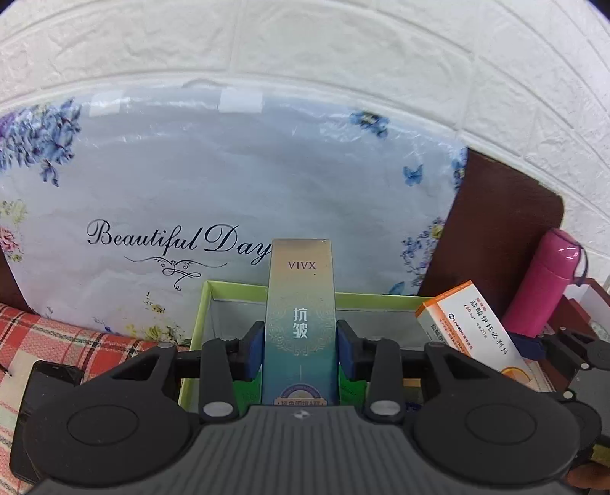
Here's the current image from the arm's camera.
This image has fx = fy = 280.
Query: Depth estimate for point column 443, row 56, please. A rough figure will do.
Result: 17 cm
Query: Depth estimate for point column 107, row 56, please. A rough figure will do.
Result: 14 cm
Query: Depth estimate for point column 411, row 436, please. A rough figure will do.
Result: 5 cm
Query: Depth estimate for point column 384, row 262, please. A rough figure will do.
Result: 25 cm
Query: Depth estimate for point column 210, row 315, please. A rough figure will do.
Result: 23 cm
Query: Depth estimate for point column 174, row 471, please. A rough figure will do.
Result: 4 cm
